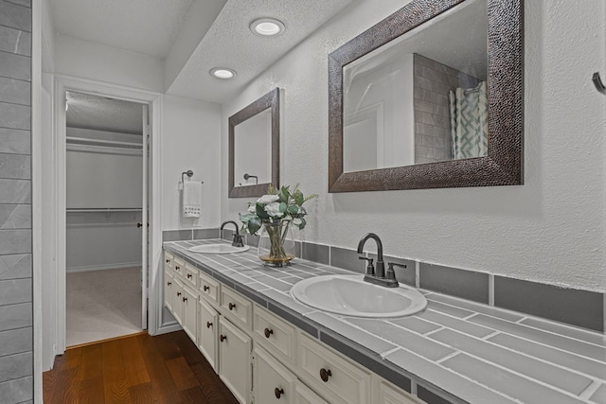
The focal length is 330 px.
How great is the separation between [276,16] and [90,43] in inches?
69.3

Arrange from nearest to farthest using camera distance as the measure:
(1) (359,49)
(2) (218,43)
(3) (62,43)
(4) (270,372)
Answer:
(4) (270,372), (1) (359,49), (2) (218,43), (3) (62,43)

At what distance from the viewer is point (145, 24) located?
7.63ft

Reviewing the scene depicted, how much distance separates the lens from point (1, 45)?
1.32 m

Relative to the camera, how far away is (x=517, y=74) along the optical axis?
947 millimetres

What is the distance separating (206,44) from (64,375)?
90.5 inches

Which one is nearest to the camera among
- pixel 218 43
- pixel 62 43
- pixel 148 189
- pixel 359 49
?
pixel 359 49

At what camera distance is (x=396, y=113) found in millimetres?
1341

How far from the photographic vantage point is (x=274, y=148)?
2191 millimetres

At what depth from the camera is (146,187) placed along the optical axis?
3.03 metres

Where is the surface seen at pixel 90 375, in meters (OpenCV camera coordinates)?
(-1.39, 1.13, 2.17)

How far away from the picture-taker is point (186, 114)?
9.56ft

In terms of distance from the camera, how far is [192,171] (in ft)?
9.59

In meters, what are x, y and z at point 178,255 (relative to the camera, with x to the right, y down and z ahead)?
(-0.87, 0.38, 2.32)

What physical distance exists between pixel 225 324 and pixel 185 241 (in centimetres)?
145

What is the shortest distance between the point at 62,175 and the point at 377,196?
233 centimetres

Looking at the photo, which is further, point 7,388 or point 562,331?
point 7,388

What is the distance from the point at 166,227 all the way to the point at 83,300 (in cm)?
185

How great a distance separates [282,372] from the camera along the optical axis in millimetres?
1121

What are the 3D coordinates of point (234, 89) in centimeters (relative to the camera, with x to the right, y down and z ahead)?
(-56, -92, 271)

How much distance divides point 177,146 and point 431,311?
2.52 metres

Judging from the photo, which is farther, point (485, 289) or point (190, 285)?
point (190, 285)

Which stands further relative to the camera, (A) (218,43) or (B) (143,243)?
(B) (143,243)
